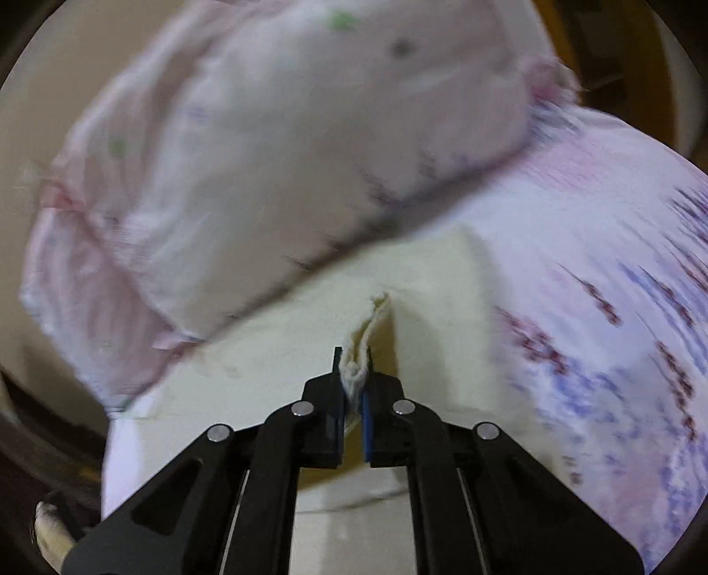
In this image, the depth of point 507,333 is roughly 0.15 meters.
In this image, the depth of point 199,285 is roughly 0.25 meters.
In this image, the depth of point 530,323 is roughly 0.14 meters.
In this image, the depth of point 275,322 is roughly 0.26 meters.
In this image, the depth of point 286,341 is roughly 0.23 meters.
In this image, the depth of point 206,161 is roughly 0.18 meters.
